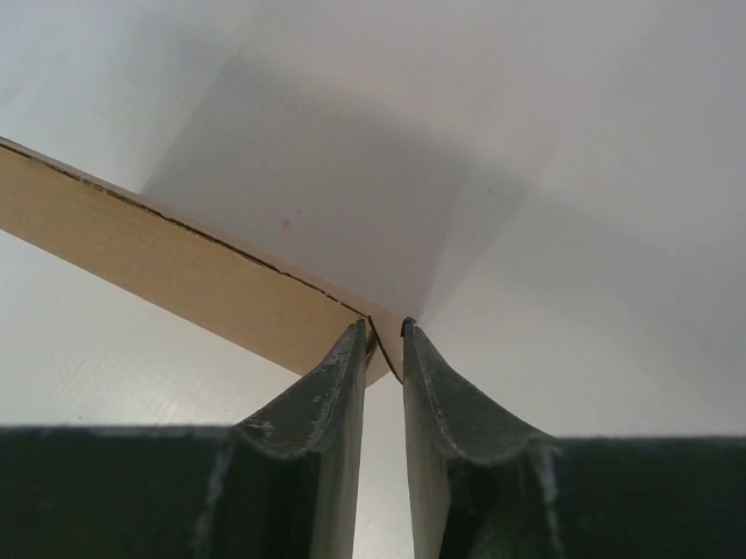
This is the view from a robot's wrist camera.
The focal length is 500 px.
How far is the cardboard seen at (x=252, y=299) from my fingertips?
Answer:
Approximately 2.1 inches.
